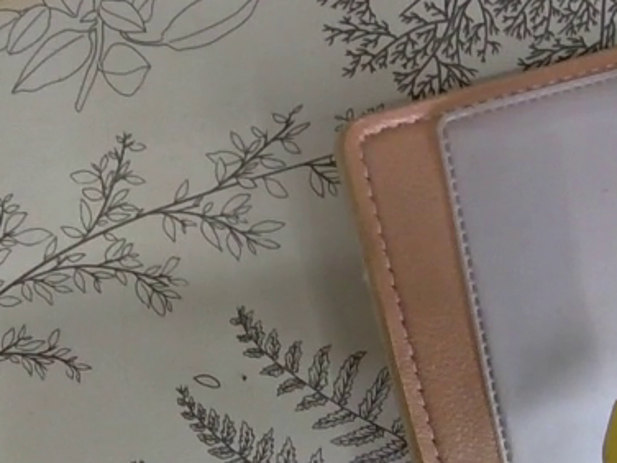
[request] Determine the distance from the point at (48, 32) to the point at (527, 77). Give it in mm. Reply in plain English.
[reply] About 90 millimeters apart.
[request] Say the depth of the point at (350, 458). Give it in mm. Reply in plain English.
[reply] Roughly 131 millimeters from the viewpoint.
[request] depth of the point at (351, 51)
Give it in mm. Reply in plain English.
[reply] 120 millimeters, roughly.
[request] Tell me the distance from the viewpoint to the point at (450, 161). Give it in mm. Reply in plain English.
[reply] 120 millimeters.
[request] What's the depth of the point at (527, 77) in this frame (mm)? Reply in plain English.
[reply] 120 millimeters or so.
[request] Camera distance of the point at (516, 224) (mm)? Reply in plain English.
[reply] Somewhere near 125 millimeters.
